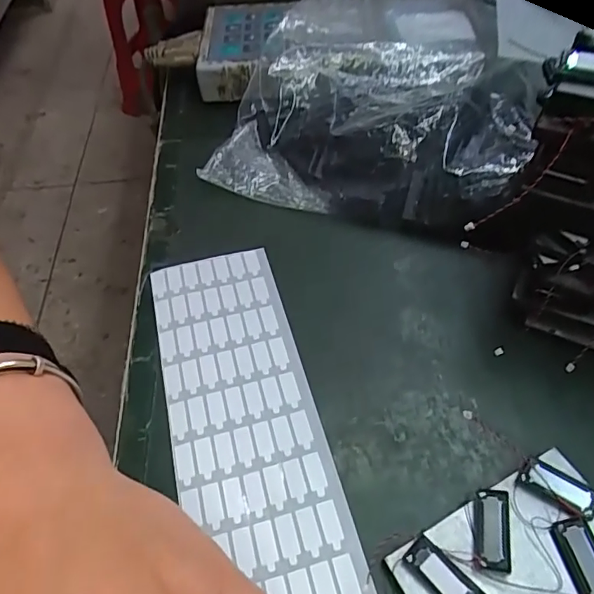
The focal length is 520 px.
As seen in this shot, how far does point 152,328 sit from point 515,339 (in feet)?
0.587

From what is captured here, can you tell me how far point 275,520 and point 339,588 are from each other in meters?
0.032

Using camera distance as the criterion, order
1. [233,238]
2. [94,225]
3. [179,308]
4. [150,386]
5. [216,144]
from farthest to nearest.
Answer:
[94,225] → [216,144] → [233,238] → [179,308] → [150,386]

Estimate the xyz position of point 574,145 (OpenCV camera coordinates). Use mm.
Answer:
(99, -54, 186)

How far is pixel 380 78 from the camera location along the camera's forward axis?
1.098 ft

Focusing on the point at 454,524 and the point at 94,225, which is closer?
the point at 454,524

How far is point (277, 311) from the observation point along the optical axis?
0.256 m

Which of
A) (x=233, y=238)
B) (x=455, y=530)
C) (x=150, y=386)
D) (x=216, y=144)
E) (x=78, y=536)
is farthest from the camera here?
(x=216, y=144)

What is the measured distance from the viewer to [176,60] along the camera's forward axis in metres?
0.387

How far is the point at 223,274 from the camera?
0.271m

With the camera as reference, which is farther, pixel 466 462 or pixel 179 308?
pixel 179 308

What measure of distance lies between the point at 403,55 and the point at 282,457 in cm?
26.3

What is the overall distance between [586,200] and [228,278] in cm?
16.4

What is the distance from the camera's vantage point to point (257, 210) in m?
0.303

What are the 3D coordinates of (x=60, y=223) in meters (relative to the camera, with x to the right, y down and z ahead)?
(-0.645, -0.201, 1.431)

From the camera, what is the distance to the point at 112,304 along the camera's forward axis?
1.323 m

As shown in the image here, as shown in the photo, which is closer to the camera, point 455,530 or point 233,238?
point 455,530

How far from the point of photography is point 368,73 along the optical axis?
33.5 cm

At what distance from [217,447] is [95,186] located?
1632 mm

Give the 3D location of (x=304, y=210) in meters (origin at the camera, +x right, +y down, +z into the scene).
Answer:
(0.004, -0.049, 0.299)

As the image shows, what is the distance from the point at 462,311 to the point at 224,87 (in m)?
0.221

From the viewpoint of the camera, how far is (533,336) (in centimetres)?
25.3

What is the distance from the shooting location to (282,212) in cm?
30.0
